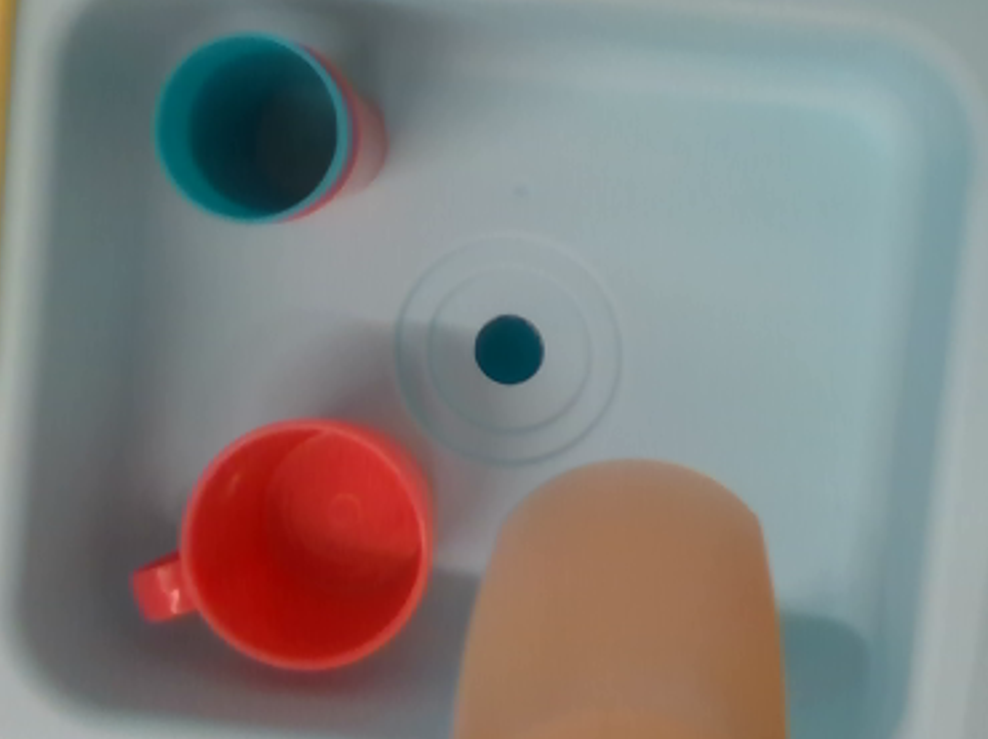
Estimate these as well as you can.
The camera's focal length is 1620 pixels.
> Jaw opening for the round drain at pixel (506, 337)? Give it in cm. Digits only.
5.6
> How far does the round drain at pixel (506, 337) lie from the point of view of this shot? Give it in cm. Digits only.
41.7
